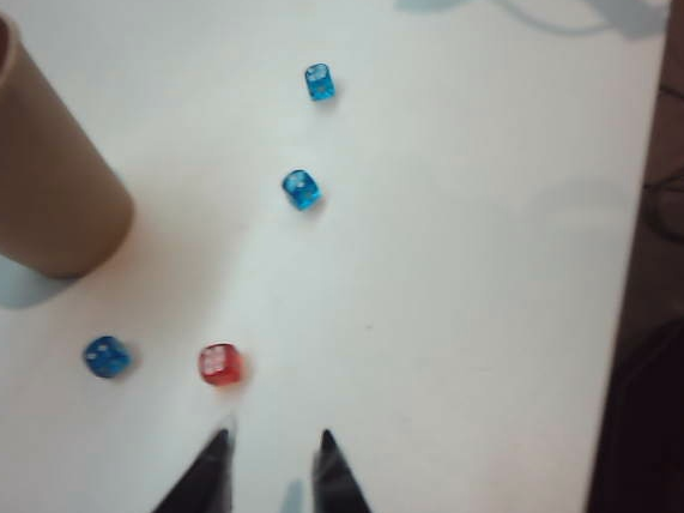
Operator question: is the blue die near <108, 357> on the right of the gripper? No.
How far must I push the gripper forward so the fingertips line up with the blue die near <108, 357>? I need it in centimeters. Around 9.0 centimeters.
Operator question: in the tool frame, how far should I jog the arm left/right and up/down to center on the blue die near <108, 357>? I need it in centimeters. Left 7.3 centimeters; down 6.0 centimeters.
